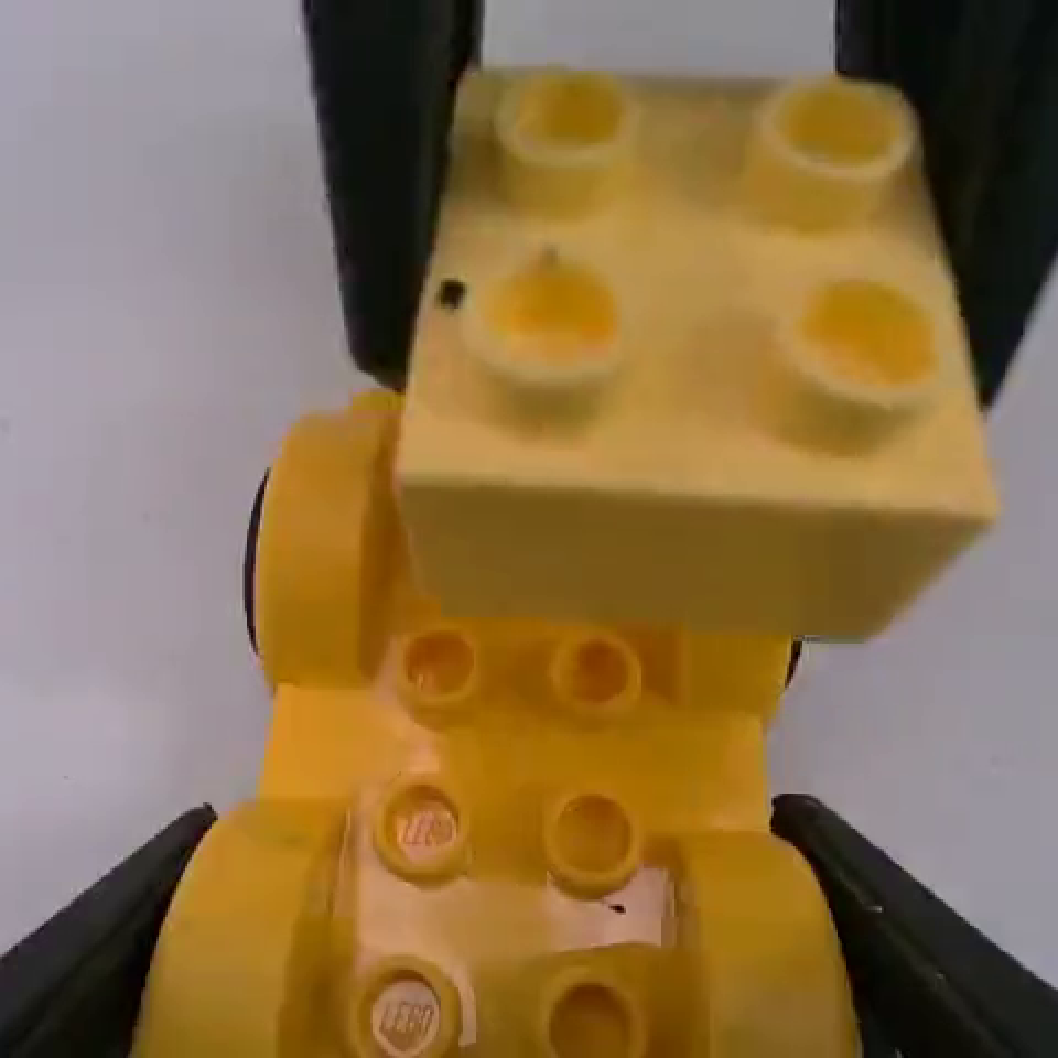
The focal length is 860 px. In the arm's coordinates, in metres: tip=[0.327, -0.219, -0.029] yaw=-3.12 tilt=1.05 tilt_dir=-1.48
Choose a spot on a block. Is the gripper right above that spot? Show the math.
Block: at (697, 532)
Where the gripper would land: (499, 849)
Error right in the picture ≈ 0.018 m
Error up in the picture ≈ 0.006 m
Picture right, in the arm's axes = (cos(yaw), sin(yaw)) = (cos(-3.12), sin(-3.12)) = (-1.000, -0.022)
Picture up, in the arm's axes = (-sin(yaw), cos(yaw)) = (0.022, -1.000)
Move = error right × picture right + error up × picture up = 0.018 × (-1.000, -0.022) + 0.006 × (0.022, -1.000) = (-0.018, -0.006) m
Goal = tip + move = (0.327, -0.219) + (-0.018, -0.006) = (0.309, -0.225) m
Distance to move = √((-0.018)² + (-0.006)²) = 0.019 m
Lined up (within 0.02 m)? 0.019 < 0.02, so yes
